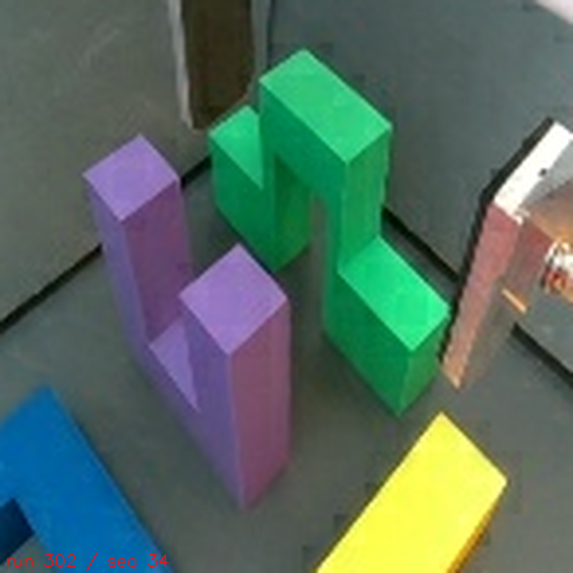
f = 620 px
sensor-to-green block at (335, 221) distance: 29.6 centimeters
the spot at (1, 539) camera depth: 27.5 centimeters
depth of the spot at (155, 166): 27.0 centimeters
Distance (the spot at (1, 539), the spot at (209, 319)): 13.5 centimeters
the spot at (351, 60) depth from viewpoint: 41.1 centimeters
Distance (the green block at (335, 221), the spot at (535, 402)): 13.5 centimeters
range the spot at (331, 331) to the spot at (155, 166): 12.4 centimeters
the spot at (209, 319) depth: 22.9 centimeters
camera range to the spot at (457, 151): 36.4 centimeters
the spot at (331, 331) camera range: 34.3 centimeters
